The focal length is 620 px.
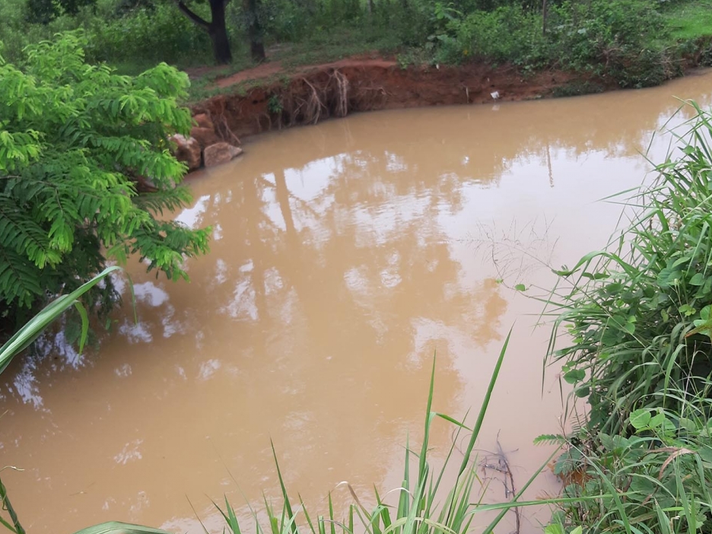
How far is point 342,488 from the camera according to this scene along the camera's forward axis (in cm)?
328

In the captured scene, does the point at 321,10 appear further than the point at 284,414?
Yes

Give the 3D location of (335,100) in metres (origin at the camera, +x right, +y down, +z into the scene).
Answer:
(-0.36, -2.85, 10.67)

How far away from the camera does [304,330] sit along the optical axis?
4.77 meters

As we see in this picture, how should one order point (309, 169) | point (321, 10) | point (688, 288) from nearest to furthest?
1. point (688, 288)
2. point (309, 169)
3. point (321, 10)

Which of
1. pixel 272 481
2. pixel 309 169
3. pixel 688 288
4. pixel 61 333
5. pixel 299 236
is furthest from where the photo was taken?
pixel 309 169

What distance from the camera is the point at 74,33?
16.4 ft

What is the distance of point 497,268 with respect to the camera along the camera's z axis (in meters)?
5.09

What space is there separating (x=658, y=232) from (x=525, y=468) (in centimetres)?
134

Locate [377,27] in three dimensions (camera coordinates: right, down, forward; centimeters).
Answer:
(42, -461, 1199)

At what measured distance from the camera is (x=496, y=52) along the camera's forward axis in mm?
10229

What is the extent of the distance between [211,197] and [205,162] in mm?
1271

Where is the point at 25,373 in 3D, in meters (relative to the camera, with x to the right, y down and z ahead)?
(-2.46, 0.79, 4.64)

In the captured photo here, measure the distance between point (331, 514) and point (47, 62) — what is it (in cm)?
427

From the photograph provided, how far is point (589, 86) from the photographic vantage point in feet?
32.5

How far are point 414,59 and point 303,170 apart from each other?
11.3 feet

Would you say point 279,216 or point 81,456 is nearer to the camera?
point 81,456

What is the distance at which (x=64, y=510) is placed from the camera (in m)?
3.43

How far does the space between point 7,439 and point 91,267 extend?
1.28 metres

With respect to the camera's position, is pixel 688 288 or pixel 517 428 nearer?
pixel 688 288

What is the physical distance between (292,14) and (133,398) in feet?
32.6

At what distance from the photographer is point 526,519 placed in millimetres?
2840

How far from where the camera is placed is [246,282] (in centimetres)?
562
